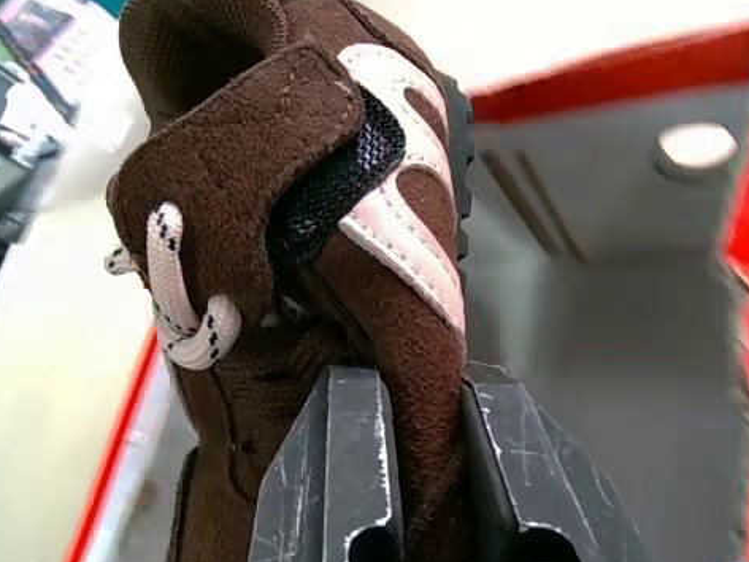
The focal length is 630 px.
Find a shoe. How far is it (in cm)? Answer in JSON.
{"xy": [278, 211], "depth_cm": 9.0}
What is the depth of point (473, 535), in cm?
7.7
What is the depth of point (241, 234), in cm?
8.9
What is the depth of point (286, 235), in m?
0.089
